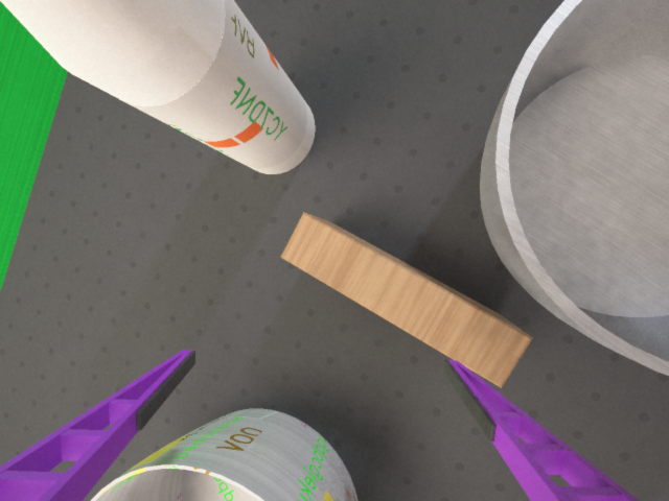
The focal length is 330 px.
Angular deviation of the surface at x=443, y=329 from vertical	90°
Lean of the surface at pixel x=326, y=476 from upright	8°
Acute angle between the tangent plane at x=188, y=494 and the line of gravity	90°
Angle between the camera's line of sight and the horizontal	77°
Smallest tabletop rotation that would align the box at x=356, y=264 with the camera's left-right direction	29°
